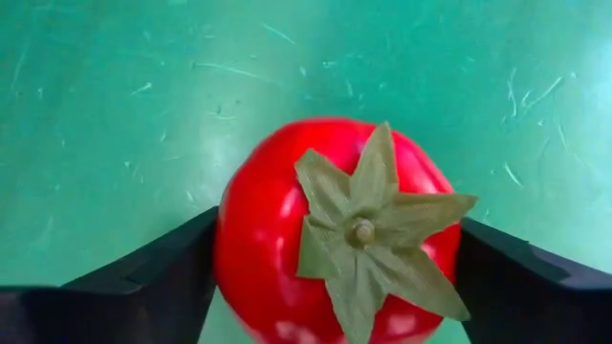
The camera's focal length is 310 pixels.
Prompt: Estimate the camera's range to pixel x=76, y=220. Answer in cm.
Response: 12.8 cm

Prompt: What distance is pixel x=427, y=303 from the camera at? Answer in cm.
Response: 6.9 cm

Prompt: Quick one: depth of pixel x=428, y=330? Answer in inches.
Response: 3.0 in

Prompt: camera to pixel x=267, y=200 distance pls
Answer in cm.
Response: 7.7 cm

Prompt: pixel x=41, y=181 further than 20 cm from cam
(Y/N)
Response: N

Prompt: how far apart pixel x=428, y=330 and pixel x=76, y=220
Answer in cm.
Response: 13.8 cm

